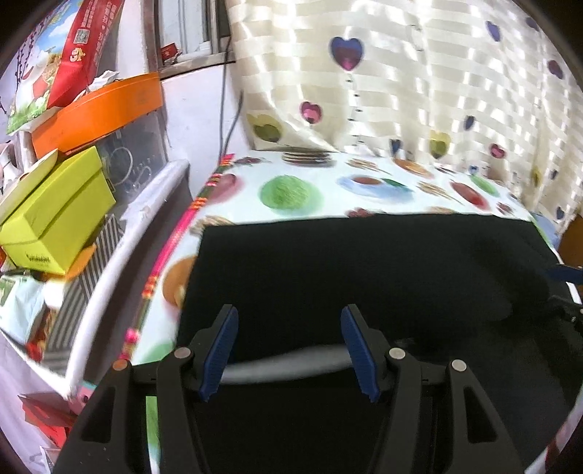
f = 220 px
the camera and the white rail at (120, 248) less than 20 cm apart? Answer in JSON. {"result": false}
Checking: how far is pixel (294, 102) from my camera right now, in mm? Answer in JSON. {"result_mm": 355}
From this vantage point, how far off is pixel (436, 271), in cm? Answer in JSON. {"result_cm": 19.5}
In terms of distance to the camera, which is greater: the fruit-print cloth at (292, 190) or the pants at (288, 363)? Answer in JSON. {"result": "fruit-print cloth"}
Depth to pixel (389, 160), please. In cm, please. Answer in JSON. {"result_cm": 39.8}
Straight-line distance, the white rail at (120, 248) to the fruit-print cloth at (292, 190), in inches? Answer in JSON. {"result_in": 10.2}
